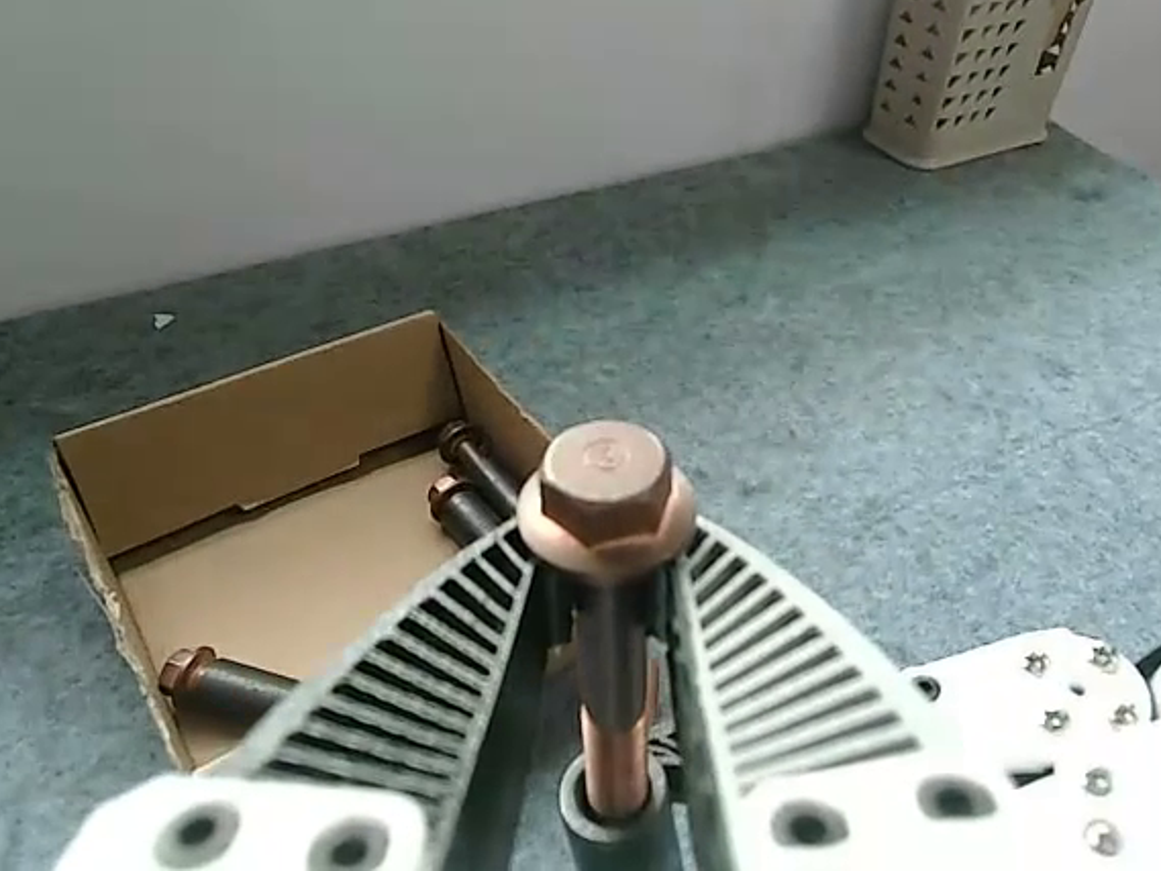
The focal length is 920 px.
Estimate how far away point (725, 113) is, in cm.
63.1
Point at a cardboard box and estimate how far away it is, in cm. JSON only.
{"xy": [249, 519], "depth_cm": 36.6}
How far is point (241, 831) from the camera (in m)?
0.070
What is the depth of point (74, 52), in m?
0.407
